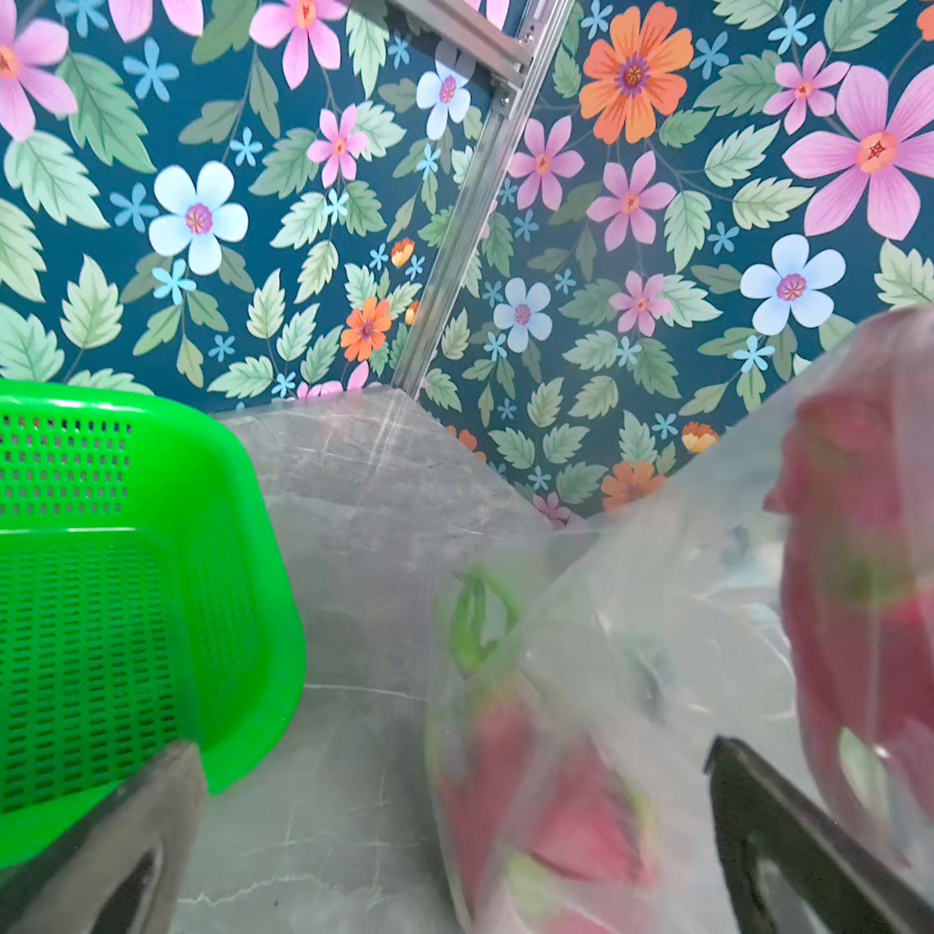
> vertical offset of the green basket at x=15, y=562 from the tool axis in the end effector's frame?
Down by 0.118 metres.
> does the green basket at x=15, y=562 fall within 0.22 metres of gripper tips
Nope.
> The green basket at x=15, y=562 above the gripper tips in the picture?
Yep.
